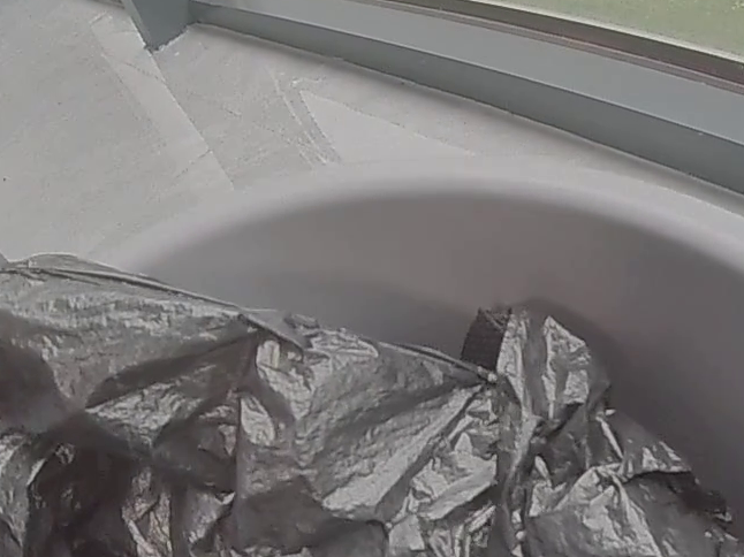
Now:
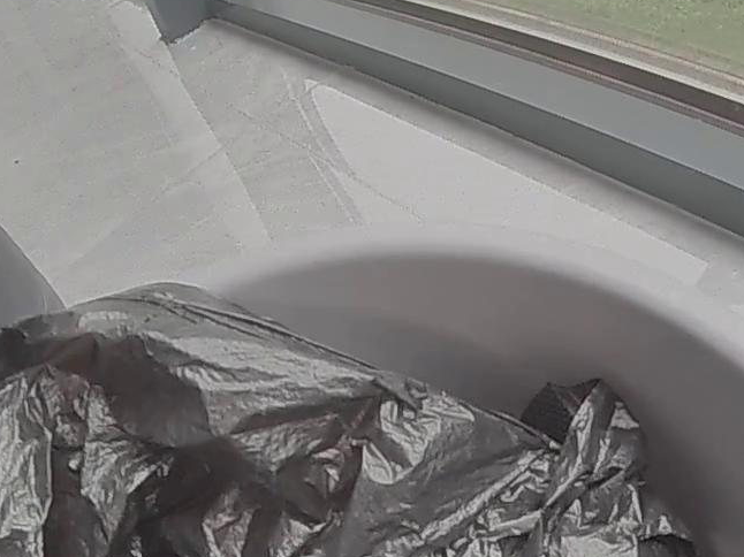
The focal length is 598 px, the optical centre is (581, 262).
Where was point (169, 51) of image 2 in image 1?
[154, 58]
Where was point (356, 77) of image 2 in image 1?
[342, 83]
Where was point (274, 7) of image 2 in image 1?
[257, 5]
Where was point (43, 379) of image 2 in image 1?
moved
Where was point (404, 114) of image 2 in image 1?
[392, 116]
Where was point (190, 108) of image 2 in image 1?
[176, 121]
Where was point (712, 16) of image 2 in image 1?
[698, 3]
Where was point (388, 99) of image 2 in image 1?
[375, 103]
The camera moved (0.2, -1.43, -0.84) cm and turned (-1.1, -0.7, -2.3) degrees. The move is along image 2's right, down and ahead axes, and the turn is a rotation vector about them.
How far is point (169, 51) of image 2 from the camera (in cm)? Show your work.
In image 1: (154, 58)
Lens distortion: too large to triangulate
Depth ≈ 77.2 cm
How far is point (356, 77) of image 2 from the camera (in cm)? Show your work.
In image 1: (342, 83)
Lens distortion: too large to triangulate
Depth ≈ 64.6 cm
